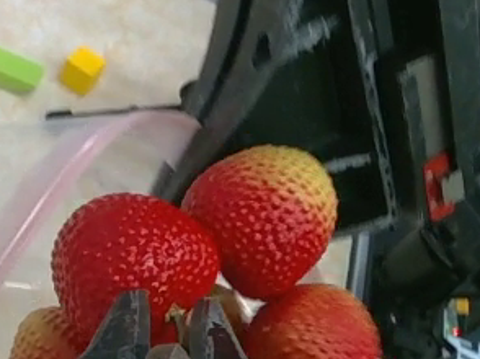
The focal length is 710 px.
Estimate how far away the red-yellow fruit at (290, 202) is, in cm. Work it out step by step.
Physical span ≈ 3.2 cm
Opposite edges: (218, 247), (330, 179)
Span in the image = sqrt((330 - 218)^2 + (247 - 179)^2) = 131 px
Distance = focal length * physical span / span in the image = 710 * 3.2 / 131 = 17.3 cm
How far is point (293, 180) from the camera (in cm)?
16.5
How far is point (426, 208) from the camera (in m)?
0.198
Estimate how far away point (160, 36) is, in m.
0.663
